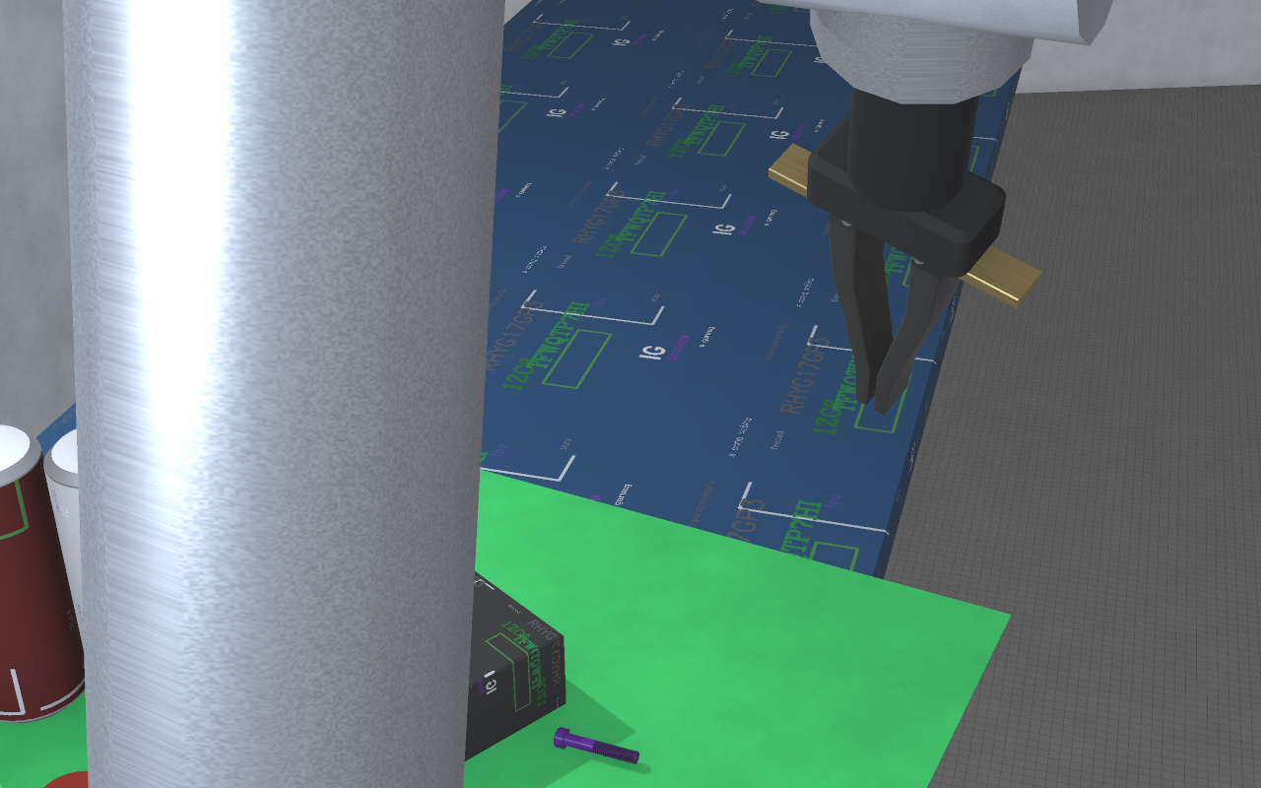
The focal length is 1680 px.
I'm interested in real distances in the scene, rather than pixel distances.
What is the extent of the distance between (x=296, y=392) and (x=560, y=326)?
2.696 feet

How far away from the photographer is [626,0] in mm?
1732

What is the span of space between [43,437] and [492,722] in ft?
1.292

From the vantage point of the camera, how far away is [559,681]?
773 mm

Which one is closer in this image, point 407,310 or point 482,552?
point 407,310

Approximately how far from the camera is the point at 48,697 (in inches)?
30.30

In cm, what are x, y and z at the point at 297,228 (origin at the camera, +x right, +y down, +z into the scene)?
(-5.6, -2.8, 28.2)

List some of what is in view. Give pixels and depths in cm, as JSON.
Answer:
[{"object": "bolt", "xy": [593, 746], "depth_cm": 75.0}]

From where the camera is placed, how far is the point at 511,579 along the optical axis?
0.869m

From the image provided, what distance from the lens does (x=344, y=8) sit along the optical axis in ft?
0.892

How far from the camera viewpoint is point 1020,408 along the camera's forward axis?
2.818 m

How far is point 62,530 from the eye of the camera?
0.730 metres

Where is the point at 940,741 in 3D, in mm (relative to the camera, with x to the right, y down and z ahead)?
(140, 157, 760)

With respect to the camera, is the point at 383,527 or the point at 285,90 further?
the point at 383,527

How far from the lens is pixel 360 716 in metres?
0.318

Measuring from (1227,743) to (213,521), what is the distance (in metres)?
2.027

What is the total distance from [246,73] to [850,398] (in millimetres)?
783

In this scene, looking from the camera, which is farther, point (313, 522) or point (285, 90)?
point (313, 522)
